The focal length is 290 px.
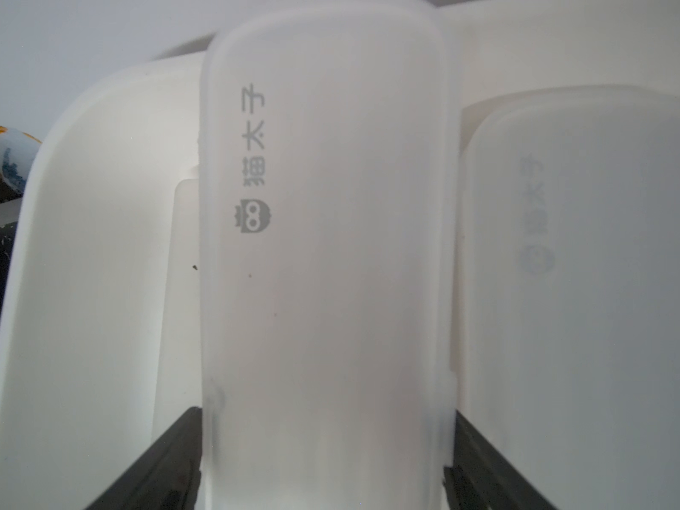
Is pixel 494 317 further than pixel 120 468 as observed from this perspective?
No

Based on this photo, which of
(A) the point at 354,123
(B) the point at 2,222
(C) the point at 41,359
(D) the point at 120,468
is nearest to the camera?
(A) the point at 354,123

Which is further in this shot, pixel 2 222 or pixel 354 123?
pixel 2 222

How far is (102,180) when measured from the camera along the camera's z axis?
0.121 meters

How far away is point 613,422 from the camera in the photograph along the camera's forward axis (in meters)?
0.091

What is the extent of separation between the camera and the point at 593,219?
9.8 centimetres

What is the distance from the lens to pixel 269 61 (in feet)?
0.268

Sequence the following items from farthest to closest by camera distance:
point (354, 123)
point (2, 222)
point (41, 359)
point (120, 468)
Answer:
point (2, 222)
point (120, 468)
point (41, 359)
point (354, 123)

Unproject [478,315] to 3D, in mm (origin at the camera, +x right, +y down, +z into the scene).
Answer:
(46, 19, 99)

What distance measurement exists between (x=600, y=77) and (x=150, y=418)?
8.81 inches

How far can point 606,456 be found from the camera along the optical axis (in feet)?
0.295

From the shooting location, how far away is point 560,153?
0.332 ft

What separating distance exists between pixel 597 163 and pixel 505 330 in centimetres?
5.9

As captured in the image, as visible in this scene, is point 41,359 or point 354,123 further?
point 41,359

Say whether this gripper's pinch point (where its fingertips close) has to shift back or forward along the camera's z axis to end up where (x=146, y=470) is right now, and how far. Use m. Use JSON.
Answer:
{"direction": "back", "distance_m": 0.030}

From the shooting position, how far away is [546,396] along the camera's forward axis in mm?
93

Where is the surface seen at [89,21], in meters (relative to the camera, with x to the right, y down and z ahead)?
(-0.116, -0.100, 0.125)

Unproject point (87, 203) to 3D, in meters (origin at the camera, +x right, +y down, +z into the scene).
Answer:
(-0.111, -0.021, 0.118)

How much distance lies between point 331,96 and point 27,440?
6.42 inches

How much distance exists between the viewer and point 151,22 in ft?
0.425

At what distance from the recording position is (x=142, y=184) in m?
0.133

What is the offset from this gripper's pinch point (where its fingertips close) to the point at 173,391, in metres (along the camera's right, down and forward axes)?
(-0.075, 0.010, 0.038)

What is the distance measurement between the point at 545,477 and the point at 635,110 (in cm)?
11.2

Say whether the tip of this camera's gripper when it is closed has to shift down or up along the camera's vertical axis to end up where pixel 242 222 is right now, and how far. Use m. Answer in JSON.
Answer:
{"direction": "up", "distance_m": 0.060}

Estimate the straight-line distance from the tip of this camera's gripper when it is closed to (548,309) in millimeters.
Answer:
80

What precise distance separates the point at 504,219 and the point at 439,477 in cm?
7.8
